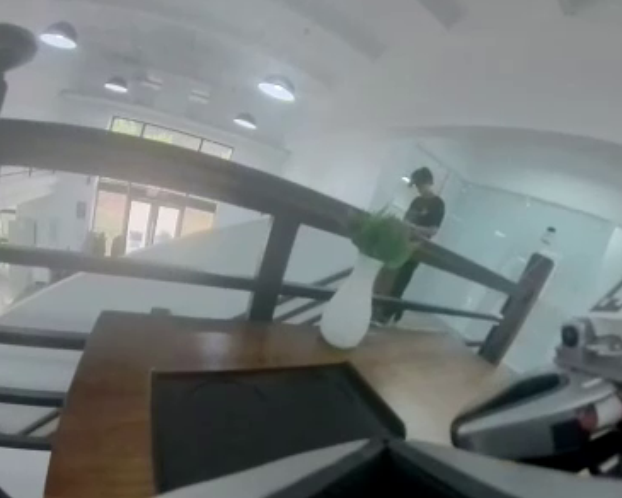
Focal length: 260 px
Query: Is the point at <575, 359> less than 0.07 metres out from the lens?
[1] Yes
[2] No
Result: [2]
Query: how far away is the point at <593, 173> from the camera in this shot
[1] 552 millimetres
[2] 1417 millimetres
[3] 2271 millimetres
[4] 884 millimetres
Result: [3]
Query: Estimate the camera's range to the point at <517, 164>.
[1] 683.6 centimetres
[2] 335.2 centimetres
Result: [2]
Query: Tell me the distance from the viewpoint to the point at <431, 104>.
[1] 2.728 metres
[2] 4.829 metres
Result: [1]
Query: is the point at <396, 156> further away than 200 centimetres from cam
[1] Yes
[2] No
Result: [1]
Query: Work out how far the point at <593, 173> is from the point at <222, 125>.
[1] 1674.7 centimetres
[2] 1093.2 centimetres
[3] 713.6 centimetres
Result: [3]
